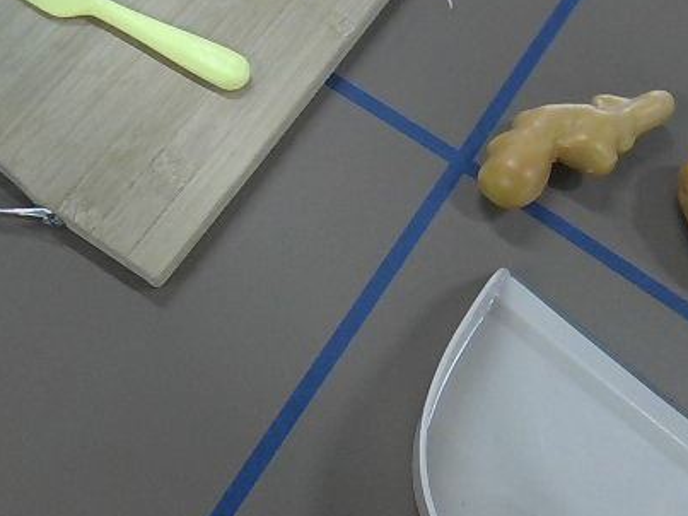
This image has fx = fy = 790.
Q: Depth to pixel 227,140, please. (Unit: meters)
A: 0.439 m.
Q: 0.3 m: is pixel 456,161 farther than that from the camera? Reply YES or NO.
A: YES.
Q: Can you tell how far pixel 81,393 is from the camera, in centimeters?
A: 39.9 cm.
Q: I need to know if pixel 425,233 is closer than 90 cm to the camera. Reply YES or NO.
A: YES.
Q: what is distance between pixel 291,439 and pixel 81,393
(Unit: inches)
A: 4.3 in.
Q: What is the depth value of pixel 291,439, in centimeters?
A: 40.5 cm.
